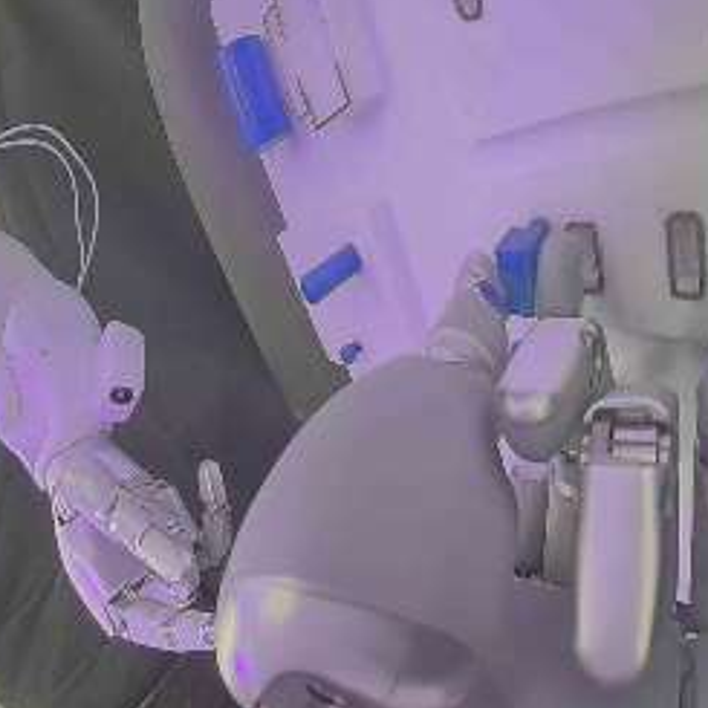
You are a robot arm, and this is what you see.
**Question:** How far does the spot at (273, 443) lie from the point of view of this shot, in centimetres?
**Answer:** ~133.8 cm

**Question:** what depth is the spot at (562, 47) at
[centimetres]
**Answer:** ~9.1 cm

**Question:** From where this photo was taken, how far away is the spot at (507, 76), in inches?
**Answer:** ~4.4 in

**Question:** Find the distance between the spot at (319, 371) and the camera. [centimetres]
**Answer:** ~49.5 cm

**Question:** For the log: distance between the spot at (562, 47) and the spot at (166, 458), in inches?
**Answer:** ~51.7 in

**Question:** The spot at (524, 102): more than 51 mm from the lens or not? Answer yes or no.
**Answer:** yes

